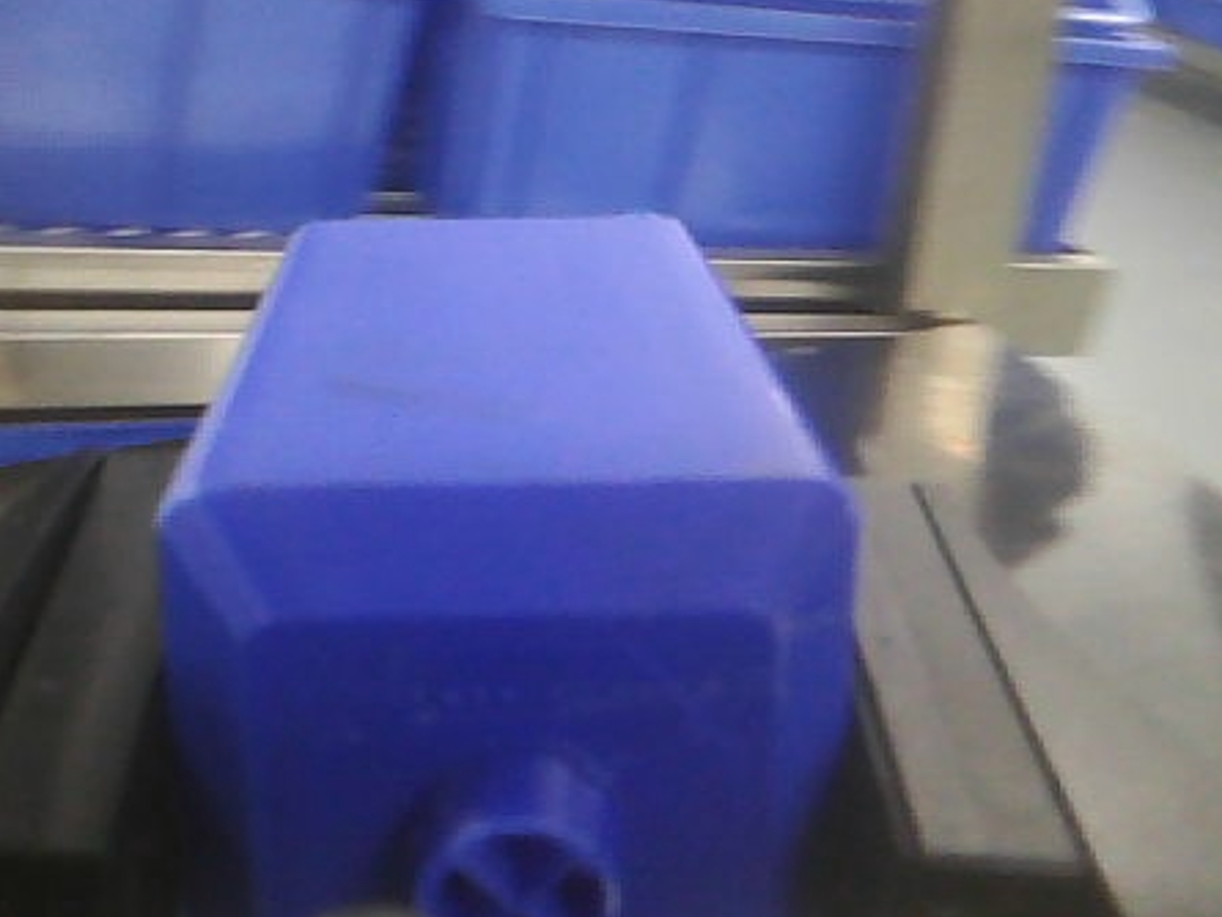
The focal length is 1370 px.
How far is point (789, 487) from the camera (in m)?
0.081
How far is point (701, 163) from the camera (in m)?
0.802
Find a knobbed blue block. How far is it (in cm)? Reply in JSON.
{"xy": [506, 608], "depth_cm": 7.9}
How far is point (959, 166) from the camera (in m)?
0.775
